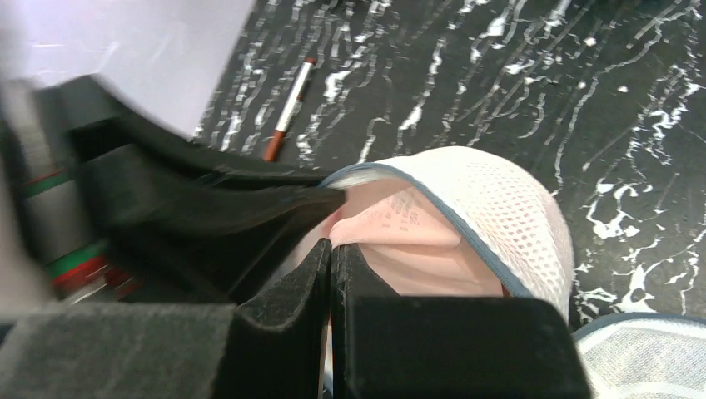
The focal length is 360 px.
**the camera and the point at (124, 241) less than 4.6 cm apart?**
No

**does the point at (89, 227) exceed 19 cm in distance from the camera**
No

**Which is the more distant of the point at (303, 184) and the point at (121, 259)?**
The point at (303, 184)

**Find the depth of the point at (534, 248).**
Roughly 16.2 cm

